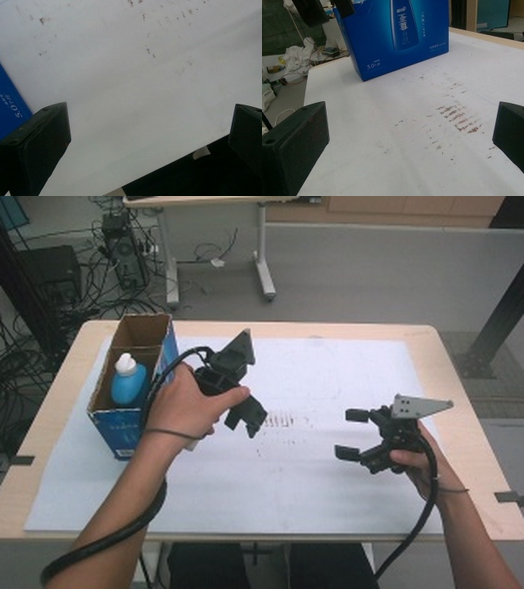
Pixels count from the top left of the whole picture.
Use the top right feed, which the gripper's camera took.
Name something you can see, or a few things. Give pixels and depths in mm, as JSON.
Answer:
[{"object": "blue box", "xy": [400, 37], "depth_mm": 407}]

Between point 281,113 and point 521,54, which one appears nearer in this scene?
point 521,54

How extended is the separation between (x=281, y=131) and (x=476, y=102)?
281 mm

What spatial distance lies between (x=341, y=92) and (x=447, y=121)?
25.0 cm

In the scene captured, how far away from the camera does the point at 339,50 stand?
2738 mm

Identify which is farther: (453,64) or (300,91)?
(300,91)

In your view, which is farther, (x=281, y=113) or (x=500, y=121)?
(x=281, y=113)

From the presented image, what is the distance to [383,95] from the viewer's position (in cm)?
36.0

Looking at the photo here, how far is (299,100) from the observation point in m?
1.96

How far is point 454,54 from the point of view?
458 millimetres

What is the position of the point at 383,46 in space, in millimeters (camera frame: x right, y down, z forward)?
(-21, -118, 402)

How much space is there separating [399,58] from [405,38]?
0.05m

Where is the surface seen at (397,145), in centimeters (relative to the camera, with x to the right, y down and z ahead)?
(0.6, 6.5, 24.0)

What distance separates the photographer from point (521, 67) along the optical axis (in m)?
0.35

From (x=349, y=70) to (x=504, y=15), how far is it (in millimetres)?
3204

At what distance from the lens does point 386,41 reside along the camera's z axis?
40.0 cm

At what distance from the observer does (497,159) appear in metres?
0.20

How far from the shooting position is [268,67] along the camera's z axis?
9.219 ft
